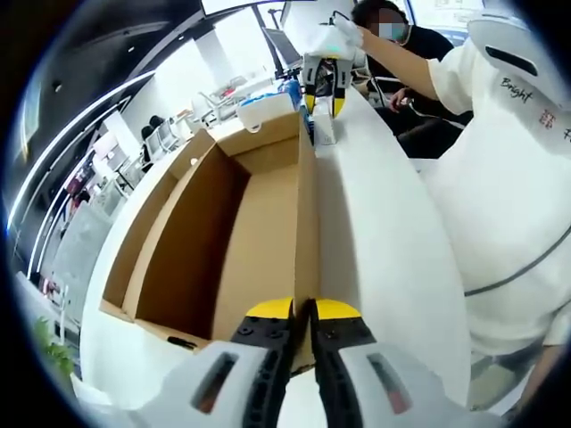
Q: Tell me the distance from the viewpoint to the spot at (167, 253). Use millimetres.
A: 158mm.
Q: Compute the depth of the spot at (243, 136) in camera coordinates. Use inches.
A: 10.8in.
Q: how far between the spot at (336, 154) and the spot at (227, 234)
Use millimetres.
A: 219mm.
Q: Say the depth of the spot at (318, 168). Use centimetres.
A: 29.3cm.
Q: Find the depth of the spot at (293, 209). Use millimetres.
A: 251mm.
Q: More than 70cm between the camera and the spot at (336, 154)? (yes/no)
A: No.
